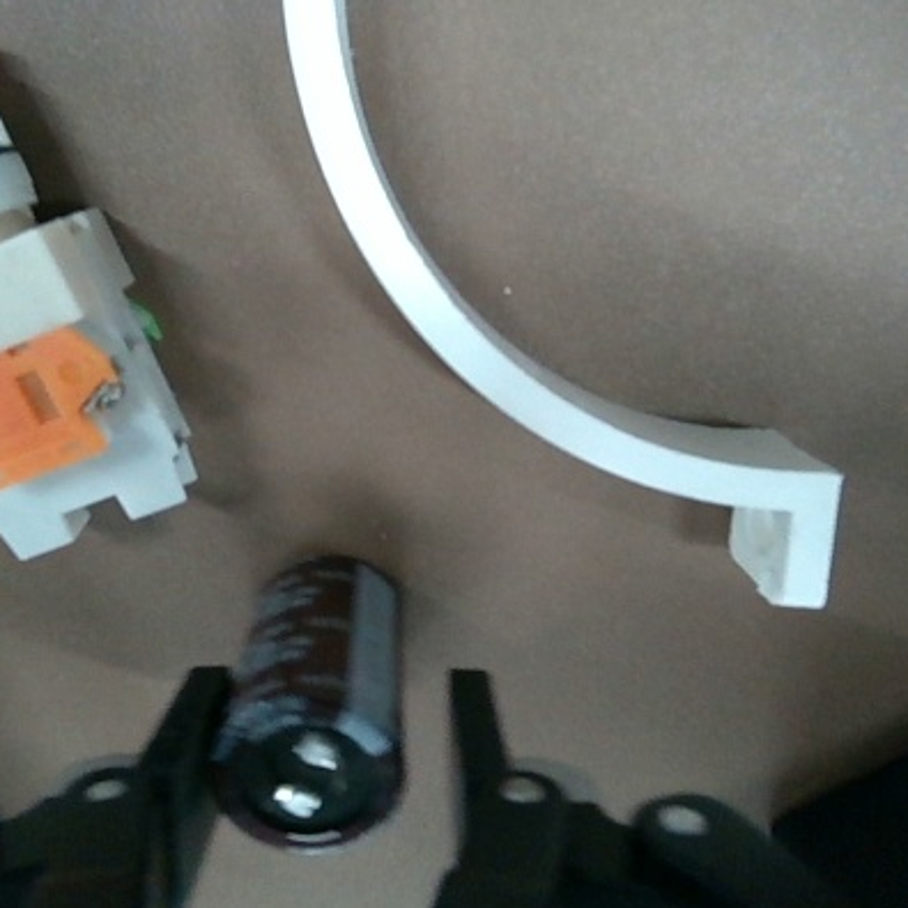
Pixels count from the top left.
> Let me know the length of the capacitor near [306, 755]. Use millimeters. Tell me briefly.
48 millimetres end to end.
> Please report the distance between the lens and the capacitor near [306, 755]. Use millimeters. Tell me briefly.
Around 132 millimetres.
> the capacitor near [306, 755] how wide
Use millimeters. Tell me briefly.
Around 26 millimetres across.
